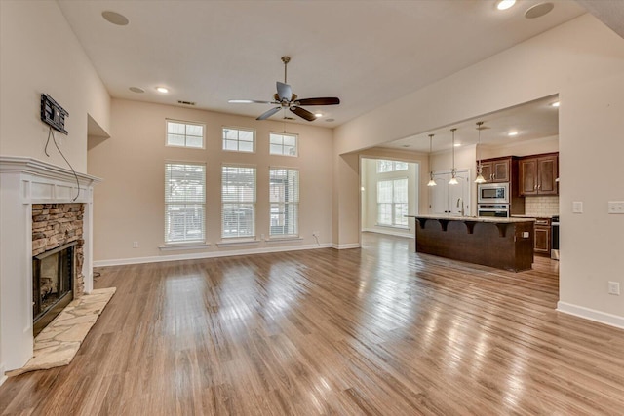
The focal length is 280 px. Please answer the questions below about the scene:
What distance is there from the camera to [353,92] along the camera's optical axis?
5078mm

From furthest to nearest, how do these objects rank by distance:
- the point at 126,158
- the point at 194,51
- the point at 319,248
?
the point at 319,248 > the point at 126,158 > the point at 194,51

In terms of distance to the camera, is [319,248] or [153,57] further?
[319,248]

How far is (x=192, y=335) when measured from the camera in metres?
2.64

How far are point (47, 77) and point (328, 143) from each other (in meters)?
5.75

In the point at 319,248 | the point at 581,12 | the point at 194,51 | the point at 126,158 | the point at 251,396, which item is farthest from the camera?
the point at 319,248

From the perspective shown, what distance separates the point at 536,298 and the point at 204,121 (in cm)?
659

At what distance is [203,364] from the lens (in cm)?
216

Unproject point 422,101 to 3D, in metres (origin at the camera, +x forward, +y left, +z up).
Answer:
(4.80, -1.89, 1.81)

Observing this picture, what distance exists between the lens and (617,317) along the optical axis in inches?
109

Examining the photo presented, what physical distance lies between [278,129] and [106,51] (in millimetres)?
3707

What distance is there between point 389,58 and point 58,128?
406cm

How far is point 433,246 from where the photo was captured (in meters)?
6.53

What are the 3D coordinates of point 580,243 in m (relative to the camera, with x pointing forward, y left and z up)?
(3.04, -2.90, -0.38)

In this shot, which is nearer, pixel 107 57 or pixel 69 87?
pixel 69 87

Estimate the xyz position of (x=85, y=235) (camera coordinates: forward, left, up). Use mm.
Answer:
(3861, 3112, -375)

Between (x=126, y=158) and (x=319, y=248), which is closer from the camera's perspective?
(x=126, y=158)

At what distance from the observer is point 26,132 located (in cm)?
237

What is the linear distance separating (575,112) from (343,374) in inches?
141

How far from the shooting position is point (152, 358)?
7.40ft

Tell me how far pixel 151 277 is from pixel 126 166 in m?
2.36

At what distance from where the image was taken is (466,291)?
3891 mm

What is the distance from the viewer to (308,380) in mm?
1965
